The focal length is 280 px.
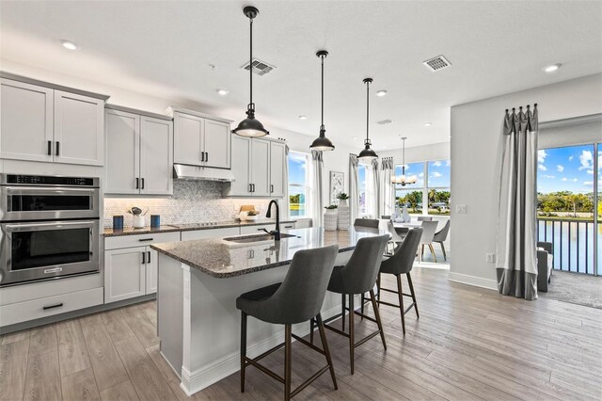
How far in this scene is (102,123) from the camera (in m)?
3.27

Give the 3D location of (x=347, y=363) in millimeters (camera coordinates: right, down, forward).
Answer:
(375, 1313, 2230)

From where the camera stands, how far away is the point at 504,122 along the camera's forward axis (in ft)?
13.2

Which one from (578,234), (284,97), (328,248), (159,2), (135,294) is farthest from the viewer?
(578,234)

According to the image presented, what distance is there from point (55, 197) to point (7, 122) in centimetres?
81

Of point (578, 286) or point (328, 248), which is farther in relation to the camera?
point (578, 286)

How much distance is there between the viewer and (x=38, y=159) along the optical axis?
2852 mm

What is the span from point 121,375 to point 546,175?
24.0 ft

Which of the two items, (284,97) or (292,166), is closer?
(284,97)

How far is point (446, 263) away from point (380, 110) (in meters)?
3.43

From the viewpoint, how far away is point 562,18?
2.38 metres

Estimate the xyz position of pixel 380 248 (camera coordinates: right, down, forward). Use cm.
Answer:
(64, 38, 223)

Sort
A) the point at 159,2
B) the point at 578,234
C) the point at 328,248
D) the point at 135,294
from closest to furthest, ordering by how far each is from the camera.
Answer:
the point at 328,248
the point at 159,2
the point at 135,294
the point at 578,234

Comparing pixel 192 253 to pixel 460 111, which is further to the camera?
pixel 460 111

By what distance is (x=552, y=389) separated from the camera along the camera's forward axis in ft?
6.40

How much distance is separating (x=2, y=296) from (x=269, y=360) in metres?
2.67

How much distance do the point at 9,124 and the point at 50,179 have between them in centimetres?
60

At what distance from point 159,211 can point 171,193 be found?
397 millimetres

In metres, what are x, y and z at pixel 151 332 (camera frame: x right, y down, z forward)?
(-1.47, 1.30, 2.74)

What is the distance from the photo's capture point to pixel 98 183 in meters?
3.25

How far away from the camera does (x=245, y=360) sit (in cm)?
189

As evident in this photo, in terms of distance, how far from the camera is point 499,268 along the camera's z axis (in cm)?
404

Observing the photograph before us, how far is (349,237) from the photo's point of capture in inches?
112
